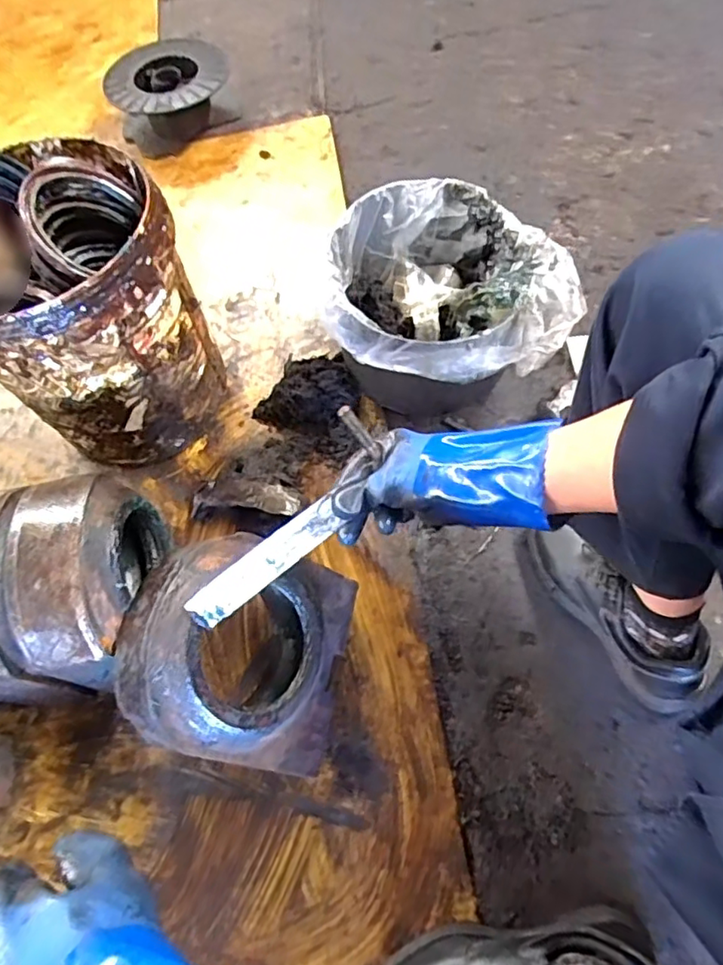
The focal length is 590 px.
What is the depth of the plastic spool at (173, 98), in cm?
121.8
